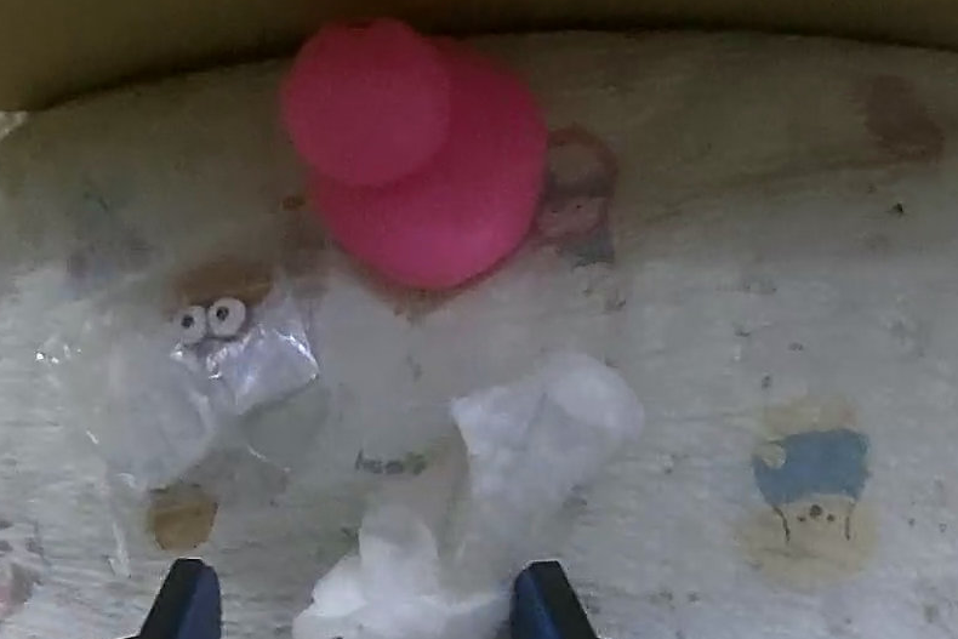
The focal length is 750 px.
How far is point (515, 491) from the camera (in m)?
0.111
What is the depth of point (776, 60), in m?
0.116
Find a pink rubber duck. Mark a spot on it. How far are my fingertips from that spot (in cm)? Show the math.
Where the fingertips would meet: pixel (374, 598), depth ~ 12.9 cm
Pink rubber duck: pixel (411, 159), depth ~ 11.2 cm
Forward = object depth - fingertip depth = 11.2 - 12.9 = -1.7 cm
Right of the fingertips ~ 0.6 cm
Down from the fingertips ~ -7.3 cm
Total distance = sqrt(forward**2 + right**2 + down**2) = sqrt((-1.7)**2 + 0.6**2 + (-7.3)**2) = 7.5 cm
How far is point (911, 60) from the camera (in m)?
0.105
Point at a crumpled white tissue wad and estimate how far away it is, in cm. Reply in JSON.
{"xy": [460, 608], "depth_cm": 11.1}
